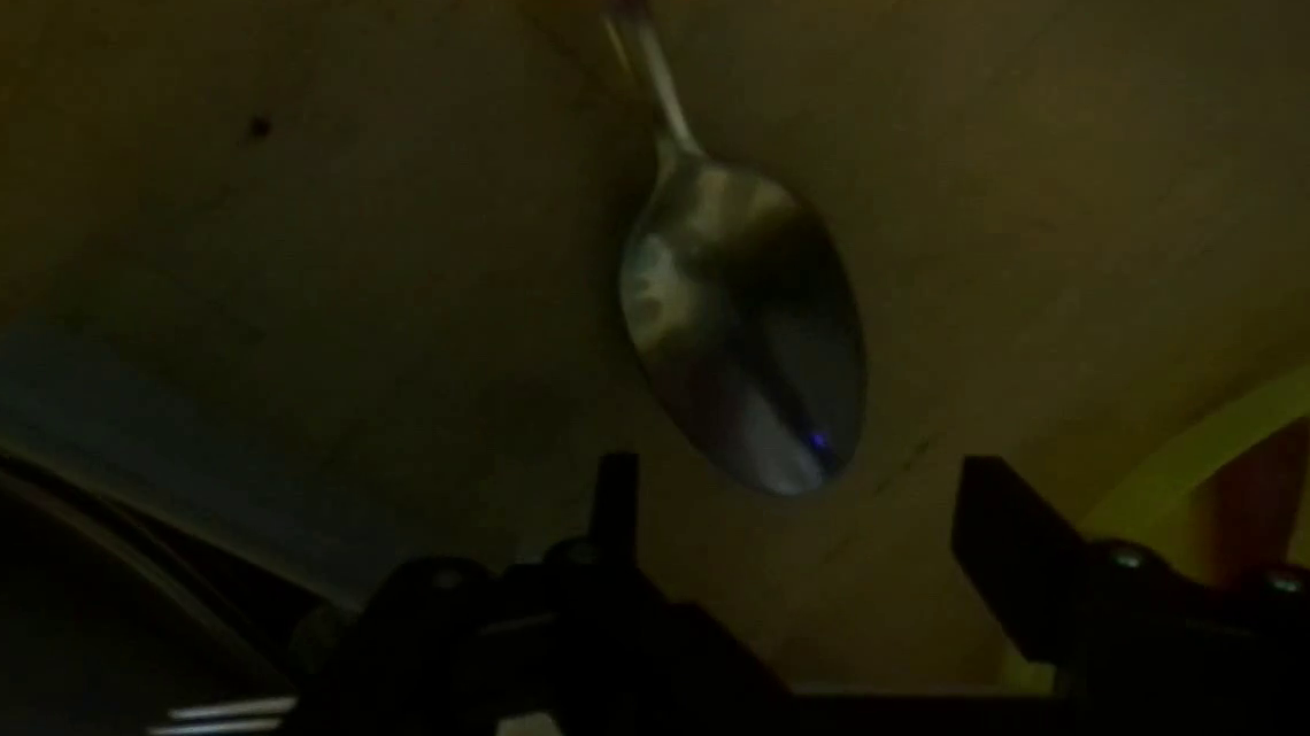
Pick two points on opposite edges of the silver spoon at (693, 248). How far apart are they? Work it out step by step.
Actual size: about 3.6 cm
Opposite edges: (618, 277), (810, 204)
Size in pixels = sqrt((810 - 618)^2 + (277 - 204)^2) = 205 px
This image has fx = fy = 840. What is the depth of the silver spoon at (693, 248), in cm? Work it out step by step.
Depth = focal length * actual size / size in pixels = 840 * 3.6 / 205 = 14.8 cm
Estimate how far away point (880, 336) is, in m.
0.173
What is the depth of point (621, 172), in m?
0.147
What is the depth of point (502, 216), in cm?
14.7
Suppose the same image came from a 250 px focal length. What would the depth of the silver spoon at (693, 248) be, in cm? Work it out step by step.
Depth = focal length * actual size / size in pixels = 250 * 3.6 / 205 = 4.4 cm
